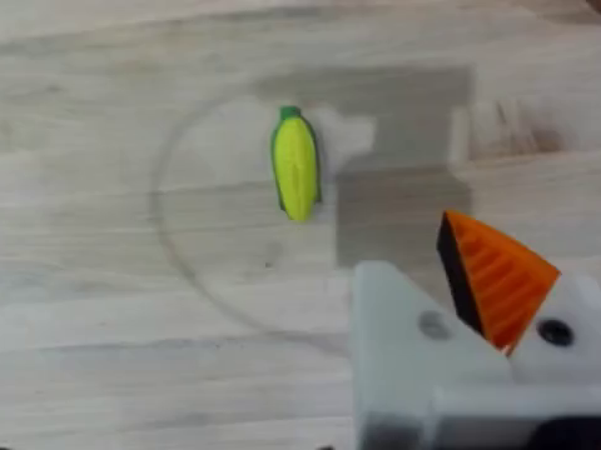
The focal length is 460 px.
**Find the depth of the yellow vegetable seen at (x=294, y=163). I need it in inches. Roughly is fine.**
14 inches

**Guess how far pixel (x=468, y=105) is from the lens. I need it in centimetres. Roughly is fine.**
38 centimetres

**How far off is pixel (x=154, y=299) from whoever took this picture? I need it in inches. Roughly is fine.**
17 inches

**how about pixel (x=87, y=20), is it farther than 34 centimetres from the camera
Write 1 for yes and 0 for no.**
1

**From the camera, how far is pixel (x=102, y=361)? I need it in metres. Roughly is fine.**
0.43 metres

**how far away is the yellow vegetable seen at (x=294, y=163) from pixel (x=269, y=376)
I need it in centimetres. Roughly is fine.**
19 centimetres

